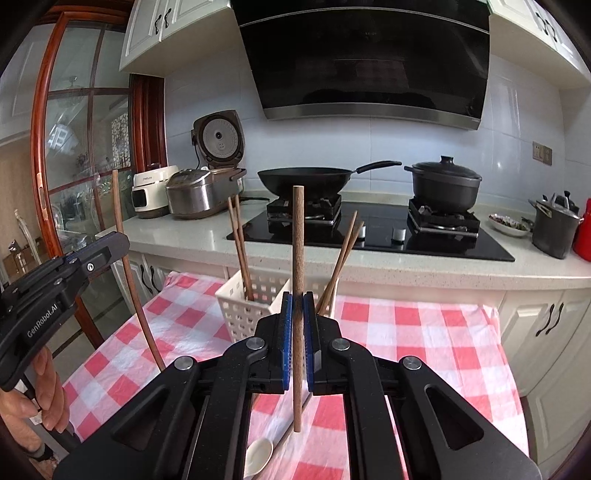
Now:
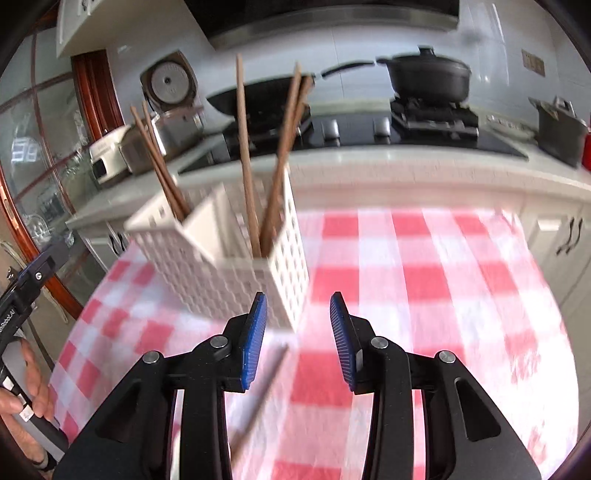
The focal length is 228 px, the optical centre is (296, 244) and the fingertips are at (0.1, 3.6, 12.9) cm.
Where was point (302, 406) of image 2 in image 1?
[320, 428]
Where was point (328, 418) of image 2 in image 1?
[337, 436]
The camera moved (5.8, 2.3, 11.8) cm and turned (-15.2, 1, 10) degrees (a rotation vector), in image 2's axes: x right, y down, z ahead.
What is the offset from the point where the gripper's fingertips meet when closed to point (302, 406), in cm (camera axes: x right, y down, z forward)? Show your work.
Match in image 1: (320, 428)
Lens distortion: too large to triangulate
Estimated depth ≈ 16.6 cm
Right of the camera ≈ 0.5 cm
Down from the camera ≈ 14.4 cm
From the fingertips = (right, down, depth) − fingertips = (0.5, 14.4, 16.6) − (0.1, 3.6, 12.9) = (0.4, 10.8, 3.7) cm
Is that point where the fingertips would close? no
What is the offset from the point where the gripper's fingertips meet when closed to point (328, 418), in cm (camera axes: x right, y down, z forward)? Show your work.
Match in image 1: (337, 436)
Lens distortion: too large to triangulate
Estimated depth ≈ 15.2 cm
Right of the camera ≈ 2.7 cm
Down from the camera ≈ 15.0 cm
From the fingertips = (right, down, depth) − fingertips = (2.7, 15.0, 15.2) − (0.1, 3.6, 12.9) = (2.6, 11.4, 2.3) cm
Is that point where the fingertips would close? no
